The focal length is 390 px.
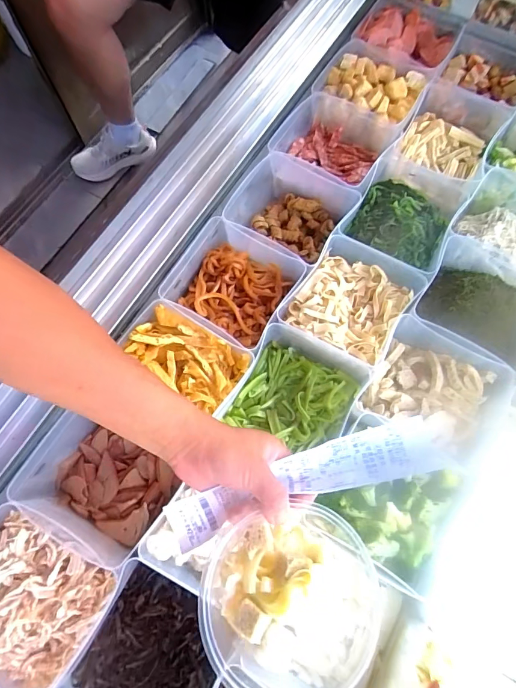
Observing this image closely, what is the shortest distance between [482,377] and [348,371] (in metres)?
0.194

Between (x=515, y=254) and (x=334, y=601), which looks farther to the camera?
(x=515, y=254)

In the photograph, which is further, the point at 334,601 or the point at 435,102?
the point at 435,102

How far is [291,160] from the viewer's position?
2.265 ft

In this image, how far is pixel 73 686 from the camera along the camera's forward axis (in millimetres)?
509

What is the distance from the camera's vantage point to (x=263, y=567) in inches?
15.79

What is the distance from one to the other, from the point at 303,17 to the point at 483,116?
1.250 ft

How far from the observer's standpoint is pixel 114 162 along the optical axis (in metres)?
1.230

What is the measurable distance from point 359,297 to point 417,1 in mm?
620

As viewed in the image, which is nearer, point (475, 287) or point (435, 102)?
point (475, 287)

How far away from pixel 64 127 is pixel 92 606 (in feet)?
4.438

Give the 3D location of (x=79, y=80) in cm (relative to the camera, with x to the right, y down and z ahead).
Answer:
(-48.6, -71.6, 106.6)

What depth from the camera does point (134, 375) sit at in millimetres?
357

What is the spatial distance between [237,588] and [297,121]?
0.744 meters

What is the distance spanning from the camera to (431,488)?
552 mm

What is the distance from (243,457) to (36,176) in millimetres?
1361

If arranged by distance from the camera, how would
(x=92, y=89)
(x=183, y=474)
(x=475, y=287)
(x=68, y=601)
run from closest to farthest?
(x=183, y=474), (x=68, y=601), (x=475, y=287), (x=92, y=89)

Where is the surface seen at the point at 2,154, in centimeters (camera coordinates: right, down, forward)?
(-87.0, -64.7, 133.8)

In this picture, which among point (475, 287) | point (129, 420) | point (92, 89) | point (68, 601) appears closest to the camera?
point (129, 420)

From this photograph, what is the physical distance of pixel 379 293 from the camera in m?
0.611

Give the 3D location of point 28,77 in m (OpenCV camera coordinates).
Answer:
(-0.762, -0.884, 1.304)

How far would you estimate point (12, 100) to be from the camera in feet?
4.298

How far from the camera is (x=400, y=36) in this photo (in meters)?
0.790
